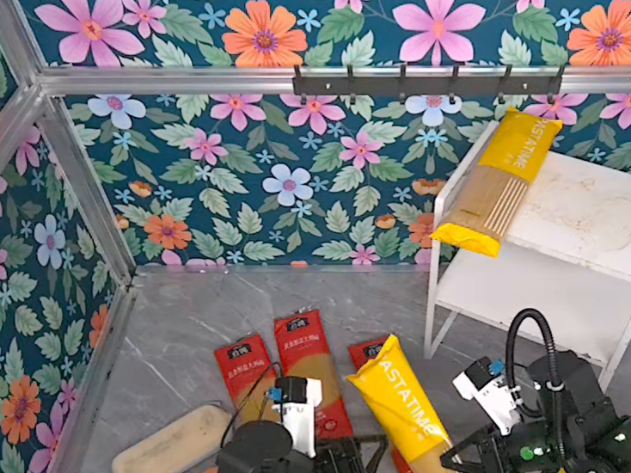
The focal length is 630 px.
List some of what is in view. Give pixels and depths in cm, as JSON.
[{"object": "black hook rail", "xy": [350, 86], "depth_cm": 94.1}]
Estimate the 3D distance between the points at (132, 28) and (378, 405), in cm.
64.3
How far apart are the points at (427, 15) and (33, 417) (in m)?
0.85
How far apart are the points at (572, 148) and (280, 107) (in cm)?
48.8
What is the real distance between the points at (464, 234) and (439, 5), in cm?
34.8
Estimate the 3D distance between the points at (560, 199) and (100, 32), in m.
0.70
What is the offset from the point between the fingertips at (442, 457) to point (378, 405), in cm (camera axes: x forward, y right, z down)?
3.1, -8.2, -6.3
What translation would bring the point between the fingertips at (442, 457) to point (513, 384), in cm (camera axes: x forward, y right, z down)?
-6.0, 8.0, -9.9
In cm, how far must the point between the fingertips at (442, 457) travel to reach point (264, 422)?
26.8
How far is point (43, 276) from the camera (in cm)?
103.0
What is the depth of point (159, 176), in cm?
111.2
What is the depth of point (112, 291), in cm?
125.4
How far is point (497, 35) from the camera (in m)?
0.91
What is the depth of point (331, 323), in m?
1.15
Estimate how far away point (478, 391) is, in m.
0.75
